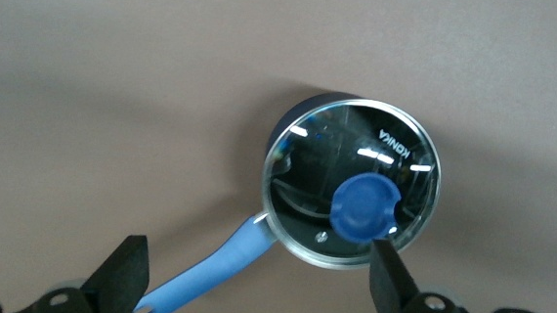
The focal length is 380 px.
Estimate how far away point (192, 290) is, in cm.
35.3
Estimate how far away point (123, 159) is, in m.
0.425
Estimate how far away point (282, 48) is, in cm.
41.2
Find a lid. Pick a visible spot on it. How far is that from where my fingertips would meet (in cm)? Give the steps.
Where the fingertips would meet: at (259, 260), depth ≈ 16.4 cm
Lid: at (318, 196), depth ≈ 35.5 cm
Forward = object depth − fingertip depth = 35.5 − 16.4 = 19.1 cm
Right of the fingertips ≈ 4.3 cm
Down from the fingertips ≈ 1.2 cm
Total distance = √(forward² + right² + down²) = √(19.1² + 4.3² + 1.2²) = 19.6 cm
